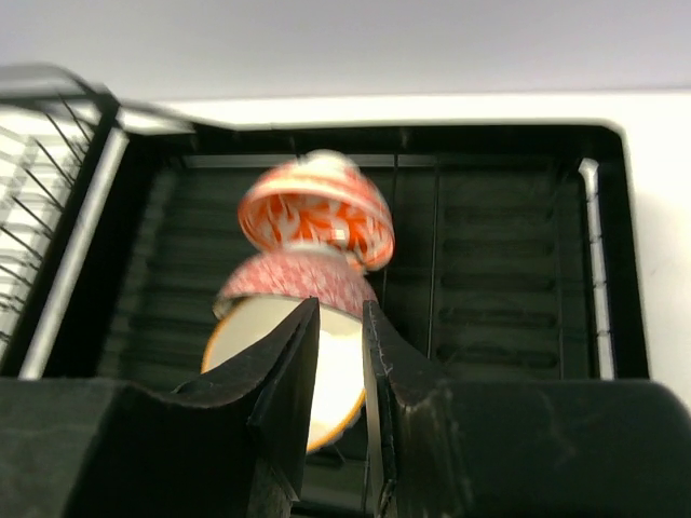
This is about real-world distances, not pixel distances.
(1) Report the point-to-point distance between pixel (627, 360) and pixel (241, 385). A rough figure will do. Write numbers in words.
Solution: twenty-six centimetres
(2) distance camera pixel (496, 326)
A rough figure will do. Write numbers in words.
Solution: thirty-three centimetres
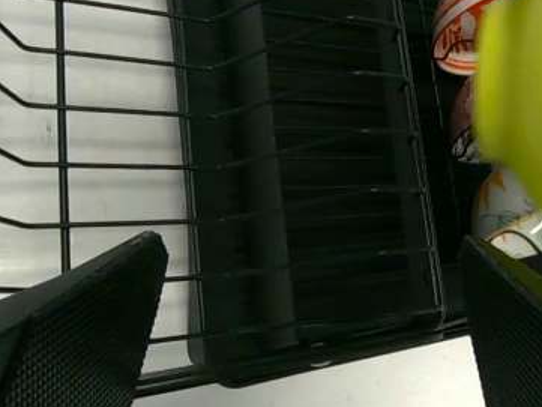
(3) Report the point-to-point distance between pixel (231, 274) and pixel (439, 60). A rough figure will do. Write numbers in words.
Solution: twenty-two centimetres
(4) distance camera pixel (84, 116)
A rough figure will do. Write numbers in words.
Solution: thirty-four centimetres
